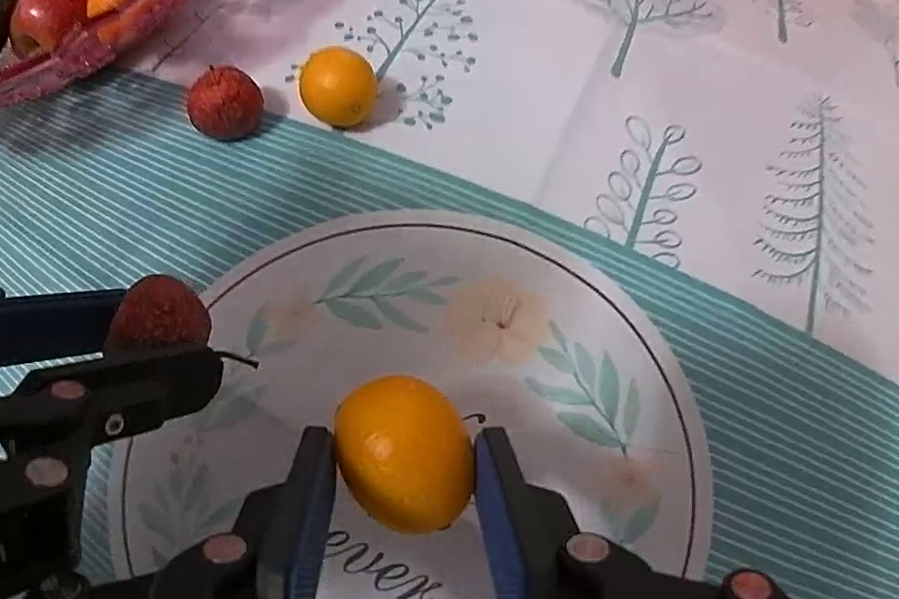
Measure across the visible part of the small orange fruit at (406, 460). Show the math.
Physical size ≈ 3.6 cm
Edge pixels: (389, 376), (421, 534)
Size in pixels = √((421 − 389)² + (534 − 376)²) = 161 px
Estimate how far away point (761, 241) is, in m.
0.19
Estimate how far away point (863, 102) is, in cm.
21.6
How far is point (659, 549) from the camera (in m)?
0.15
